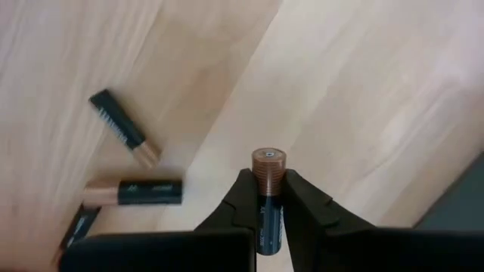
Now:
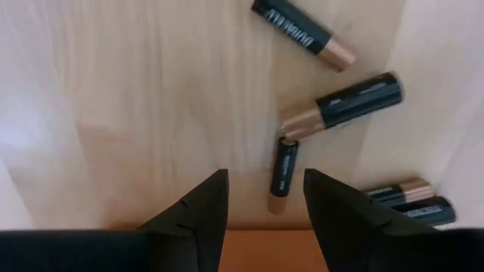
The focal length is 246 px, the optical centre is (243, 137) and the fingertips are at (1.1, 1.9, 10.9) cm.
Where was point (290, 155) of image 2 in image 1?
[85, 217]
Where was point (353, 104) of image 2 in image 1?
[145, 194]
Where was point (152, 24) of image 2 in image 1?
out of view
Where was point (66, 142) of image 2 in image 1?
out of view
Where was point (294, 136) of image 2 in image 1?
[93, 203]
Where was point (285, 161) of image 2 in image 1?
[80, 221]
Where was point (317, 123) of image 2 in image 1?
[113, 199]
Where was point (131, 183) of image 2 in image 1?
out of view
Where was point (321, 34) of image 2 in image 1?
[138, 135]
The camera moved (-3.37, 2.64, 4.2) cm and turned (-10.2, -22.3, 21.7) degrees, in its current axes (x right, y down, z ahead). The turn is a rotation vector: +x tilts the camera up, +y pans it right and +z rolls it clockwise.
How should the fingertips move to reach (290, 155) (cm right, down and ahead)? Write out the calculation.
Same point in image 1: (85, 217)
Lens distortion: small
Corrected for the turn = (85, 217) rotated by (10.2, 22.3, -21.7) degrees = (225, 192)
Parallax in x = 225 - 290 = -65 px
Pixels from centre = 225 - 243 = -18 px
Depth = (focal length × move right - pixels from centre × move ahead) / parallax = (246 × (-3.37) - (-18) × 4.2) / (-65) = (-829.02 - (-75.6)) / (-65) = -753.42 / (-65) = 11.6 cm
Right of the camera = (x - centre x) × depth / focal length = (290 - 243) × 11.6 / 246 = 2.2 cm
Down from the camera = (y - centre y) × depth / focal length = (155 - 137) × 11.6 / 246 = 0.8 cm
Offset = (right, down, depth) - fingertips = (2.2, 0.8, 11.6) - (1.1, 1.9, 10.9) = (1.1, -1.1, 0.7) cm
Between the fingers? maybe
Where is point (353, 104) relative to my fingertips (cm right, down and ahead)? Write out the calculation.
Same point in image 1: (145, 194)
Lens distortion: small
Corrected for the turn = (145, 194) rotated by (10.2, 22.3, -21.7) degrees = (262, 160)
Parallax in x = 262 - 353 = -91 px
Pixels from centre = 262 - 243 = 19 px
Depth = (focal length × move right - pixels from centre × move ahead) / parallax = (246 × (-3.37) - 19 × 4.2) / (-91) = (-829.02 - 79.8) / (-91) = -908.82 / (-91) = 10.0 cm
Right of the camera = (x - centre x) × depth / focal length = (353 - 243) × 10.0 / 246 = 4.5 cm
Down from the camera = (y - centre y) × depth / focal length = (104 - 137) × 10.0 / 246 = -1.3 cm
Offset = (right, down, depth) - fingertips = (4.5, -1.3, 10.0) - (1.1, 1.9, 10.9) = (3.4, -3.2, -0.9) cm
Between the fingers? no
